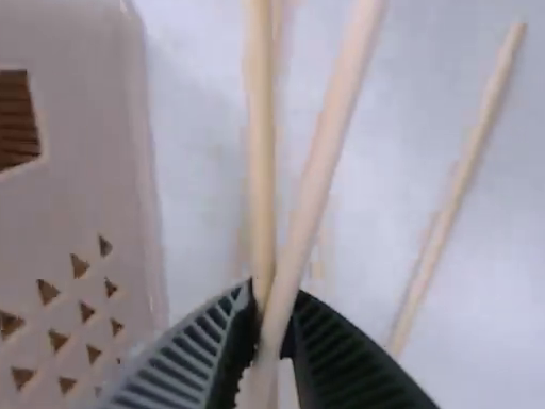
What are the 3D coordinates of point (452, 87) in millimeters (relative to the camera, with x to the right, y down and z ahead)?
(59, -38, 156)

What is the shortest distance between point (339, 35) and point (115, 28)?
0.073m

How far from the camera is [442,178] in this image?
16.6 cm

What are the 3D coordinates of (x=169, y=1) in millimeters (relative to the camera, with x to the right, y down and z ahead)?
(-33, -66, 160)

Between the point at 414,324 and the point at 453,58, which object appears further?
the point at 414,324

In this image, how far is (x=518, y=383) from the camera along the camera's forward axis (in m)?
0.189

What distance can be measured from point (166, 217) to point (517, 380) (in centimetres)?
15.4

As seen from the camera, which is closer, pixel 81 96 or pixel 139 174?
pixel 81 96

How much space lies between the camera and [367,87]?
16.0 cm

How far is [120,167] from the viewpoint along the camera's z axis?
16.6cm

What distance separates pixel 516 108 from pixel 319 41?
68mm

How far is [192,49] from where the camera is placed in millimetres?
164

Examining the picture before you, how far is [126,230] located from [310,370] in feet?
0.318

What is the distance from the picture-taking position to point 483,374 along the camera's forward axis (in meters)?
0.190

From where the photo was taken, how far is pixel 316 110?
16.4cm

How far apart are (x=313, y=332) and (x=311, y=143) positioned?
3.07 inches

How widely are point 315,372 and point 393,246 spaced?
0.293 feet

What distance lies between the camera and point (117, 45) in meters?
0.162

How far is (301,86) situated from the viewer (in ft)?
0.534

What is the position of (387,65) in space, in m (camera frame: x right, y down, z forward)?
(0.038, -0.045, 0.157)

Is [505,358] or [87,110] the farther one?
[505,358]
